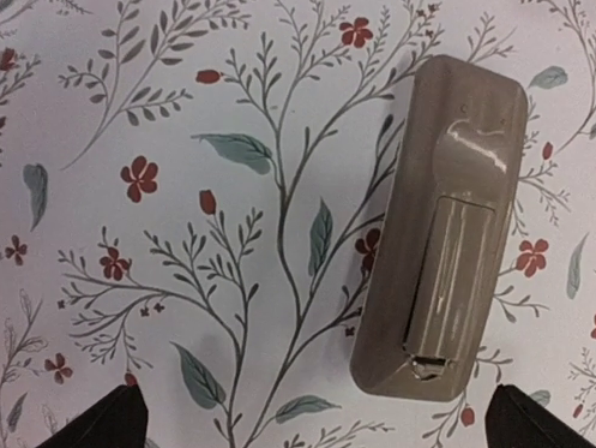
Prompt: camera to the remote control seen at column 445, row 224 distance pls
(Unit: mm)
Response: 134 millimetres

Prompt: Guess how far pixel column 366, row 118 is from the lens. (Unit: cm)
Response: 15.5 centimetres

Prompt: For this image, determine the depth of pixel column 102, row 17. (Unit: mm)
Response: 148 millimetres

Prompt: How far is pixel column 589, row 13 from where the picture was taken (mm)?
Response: 157 millimetres

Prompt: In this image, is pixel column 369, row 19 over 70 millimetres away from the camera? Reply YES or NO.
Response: YES

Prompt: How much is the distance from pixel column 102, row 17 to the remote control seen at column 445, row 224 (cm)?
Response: 16.3 centimetres

